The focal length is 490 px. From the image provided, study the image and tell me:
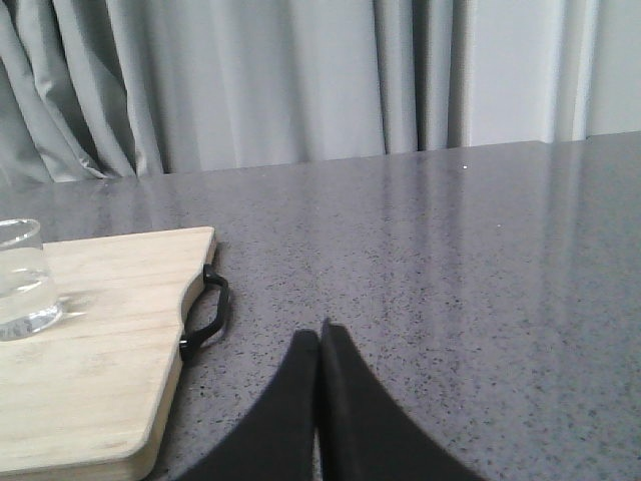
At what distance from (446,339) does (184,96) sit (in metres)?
0.60

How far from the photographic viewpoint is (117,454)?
0.659 feet

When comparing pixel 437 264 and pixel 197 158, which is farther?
pixel 197 158

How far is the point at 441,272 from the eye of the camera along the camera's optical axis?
372 millimetres

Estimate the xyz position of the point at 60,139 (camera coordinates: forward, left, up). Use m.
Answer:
(0.723, 0.385, 0.132)

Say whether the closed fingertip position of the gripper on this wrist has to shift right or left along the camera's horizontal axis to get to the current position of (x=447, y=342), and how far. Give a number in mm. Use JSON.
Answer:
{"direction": "right", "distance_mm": 71}

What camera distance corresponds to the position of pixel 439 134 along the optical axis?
30.21 inches

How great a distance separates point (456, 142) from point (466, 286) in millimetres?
479

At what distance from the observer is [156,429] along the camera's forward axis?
0.22 meters

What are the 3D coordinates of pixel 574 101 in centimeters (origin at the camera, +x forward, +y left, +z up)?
(73.5, -37.2, 19.0)

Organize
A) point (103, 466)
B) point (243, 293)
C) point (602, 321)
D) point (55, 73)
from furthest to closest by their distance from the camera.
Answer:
point (55, 73)
point (243, 293)
point (602, 321)
point (103, 466)

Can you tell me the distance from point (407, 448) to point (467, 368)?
0.683 ft

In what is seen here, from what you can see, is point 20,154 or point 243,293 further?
point 20,154

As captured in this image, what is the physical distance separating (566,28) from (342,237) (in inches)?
19.76

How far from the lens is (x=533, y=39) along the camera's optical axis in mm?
712

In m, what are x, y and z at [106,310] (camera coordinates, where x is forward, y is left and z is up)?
(0.320, 0.141, -0.052)

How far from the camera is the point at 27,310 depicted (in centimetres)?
29.9

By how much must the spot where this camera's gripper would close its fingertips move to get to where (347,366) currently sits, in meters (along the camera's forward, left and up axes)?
(-0.023, -0.004, 0.006)

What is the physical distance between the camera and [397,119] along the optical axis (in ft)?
2.45

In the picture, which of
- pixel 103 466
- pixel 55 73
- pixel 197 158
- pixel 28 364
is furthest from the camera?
pixel 197 158

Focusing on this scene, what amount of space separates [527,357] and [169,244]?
0.29 metres

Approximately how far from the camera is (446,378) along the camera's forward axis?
25.7 cm

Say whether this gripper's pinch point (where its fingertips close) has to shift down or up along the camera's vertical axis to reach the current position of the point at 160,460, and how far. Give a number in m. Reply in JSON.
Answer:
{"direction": "down", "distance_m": 0.071}

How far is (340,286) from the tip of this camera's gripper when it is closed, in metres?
0.25

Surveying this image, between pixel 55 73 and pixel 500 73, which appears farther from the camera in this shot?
pixel 500 73

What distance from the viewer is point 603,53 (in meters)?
0.72

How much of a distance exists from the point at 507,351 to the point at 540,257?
0.442 feet
